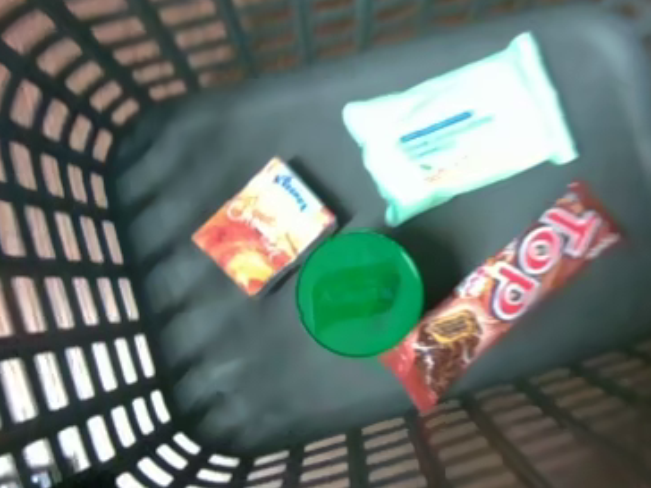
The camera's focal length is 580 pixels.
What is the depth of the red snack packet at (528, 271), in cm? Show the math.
True size ~ 17.3 cm
Edge pixels: (403, 383), (602, 205)
Size in the image = sqrt((602 - 403)**2 + (383 - 205)**2) = 267 px
Distance = focal length * true size / size in the image = 580 * 17.3 / 267 = 37.6 cm
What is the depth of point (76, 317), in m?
0.288
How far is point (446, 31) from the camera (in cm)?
37.0
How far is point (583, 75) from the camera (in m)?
0.388
